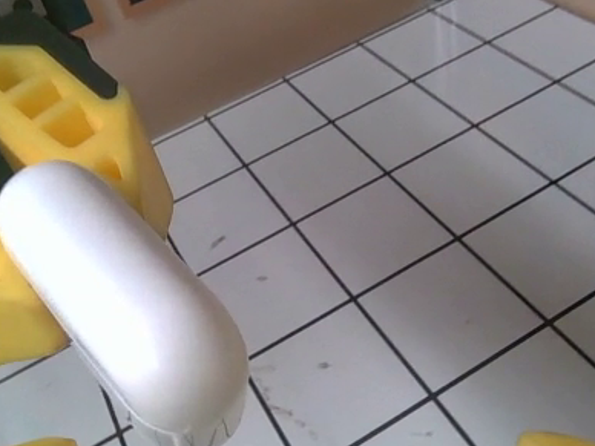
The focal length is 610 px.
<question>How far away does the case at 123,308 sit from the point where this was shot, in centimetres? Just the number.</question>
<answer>9.2</answer>
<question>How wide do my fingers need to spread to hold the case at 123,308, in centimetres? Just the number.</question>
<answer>2.2</answer>
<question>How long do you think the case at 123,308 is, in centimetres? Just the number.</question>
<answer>5.9</answer>
